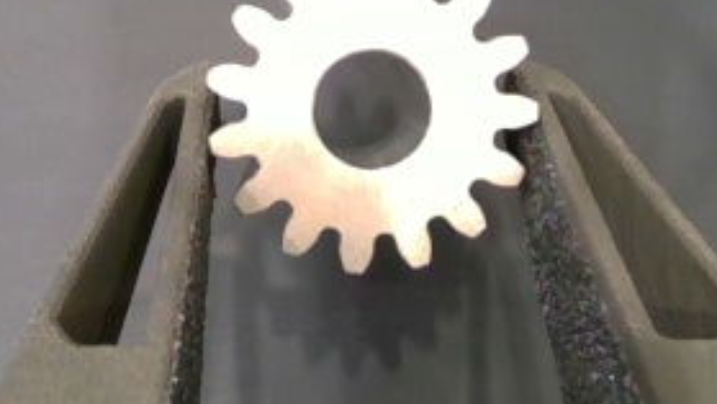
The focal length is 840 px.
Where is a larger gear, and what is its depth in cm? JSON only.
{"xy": [363, 19], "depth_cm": 10.2}
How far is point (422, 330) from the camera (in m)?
0.163
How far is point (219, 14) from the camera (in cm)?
16.4
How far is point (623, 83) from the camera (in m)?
0.161
